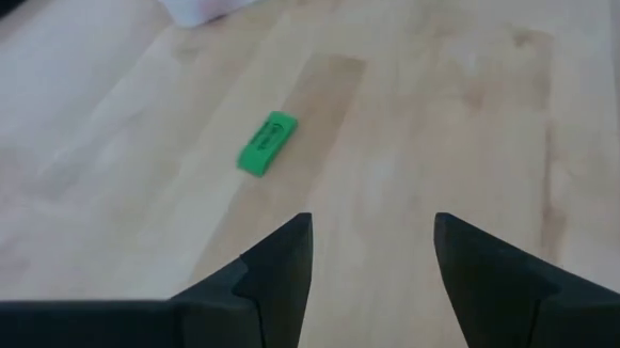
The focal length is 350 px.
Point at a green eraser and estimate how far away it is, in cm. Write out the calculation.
Position in the image: (267, 143)
Edge pixels: (246, 171), (287, 114)
Span in pixels = √((287 - 246)² + (171 - 114)²) = 70 px
Actual span ≈ 5.0 cm
Distance = focal length × actual span / span in pixels = 350 × 5.0 / 70 = 25.0 cm
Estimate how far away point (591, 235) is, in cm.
20.2
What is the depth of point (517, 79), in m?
0.267
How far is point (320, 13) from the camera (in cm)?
31.5
